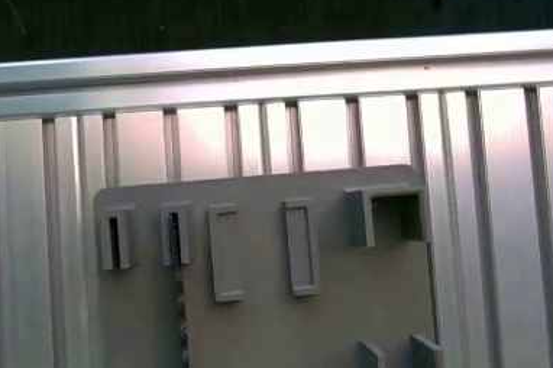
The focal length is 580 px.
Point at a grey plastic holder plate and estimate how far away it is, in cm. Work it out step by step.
Location: (306, 270)
Edges: (105, 339), (431, 314)
Apparent span = √((431 - 105)² + (339 - 314)²) = 327 px
Physical span ≈ 20.5 cm
Depth = focal length × physical span / apparent span = 580 × 20.5 / 327 = 36.4 cm
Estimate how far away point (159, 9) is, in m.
1.18
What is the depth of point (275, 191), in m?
0.36
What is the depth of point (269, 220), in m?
0.36
